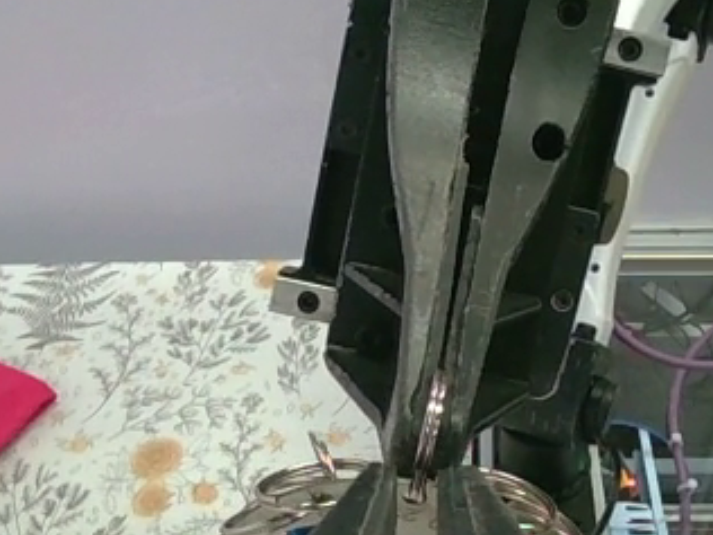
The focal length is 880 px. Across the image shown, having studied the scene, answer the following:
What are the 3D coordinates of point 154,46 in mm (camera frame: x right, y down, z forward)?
(-171, -187, 793)

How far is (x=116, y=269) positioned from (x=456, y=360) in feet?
2.474

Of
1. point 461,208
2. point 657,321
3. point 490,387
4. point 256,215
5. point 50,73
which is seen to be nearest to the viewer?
point 461,208

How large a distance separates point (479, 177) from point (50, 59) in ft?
2.305

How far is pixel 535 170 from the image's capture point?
187mm

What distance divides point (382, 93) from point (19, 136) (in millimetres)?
725

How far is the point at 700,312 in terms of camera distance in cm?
75.1

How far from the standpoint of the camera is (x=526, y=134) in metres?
0.191

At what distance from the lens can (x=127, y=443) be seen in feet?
2.261

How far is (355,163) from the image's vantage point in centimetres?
22.4

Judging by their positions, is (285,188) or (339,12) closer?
(339,12)

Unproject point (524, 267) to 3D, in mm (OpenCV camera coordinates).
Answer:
(41, 0, 214)

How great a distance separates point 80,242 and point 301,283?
0.748 m

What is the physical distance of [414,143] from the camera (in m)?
0.188

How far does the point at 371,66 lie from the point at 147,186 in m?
0.696

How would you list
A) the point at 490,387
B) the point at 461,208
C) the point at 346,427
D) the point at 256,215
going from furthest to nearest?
the point at 256,215
the point at 346,427
the point at 490,387
the point at 461,208

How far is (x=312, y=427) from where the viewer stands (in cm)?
68.3

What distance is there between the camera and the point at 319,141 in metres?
0.832

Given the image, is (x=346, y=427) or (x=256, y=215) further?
(x=256, y=215)

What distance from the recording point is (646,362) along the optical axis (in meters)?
0.709

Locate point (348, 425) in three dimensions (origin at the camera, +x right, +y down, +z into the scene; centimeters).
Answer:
(-0.6, 12.4, 68.1)

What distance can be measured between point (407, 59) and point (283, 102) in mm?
628

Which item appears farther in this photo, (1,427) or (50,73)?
(50,73)
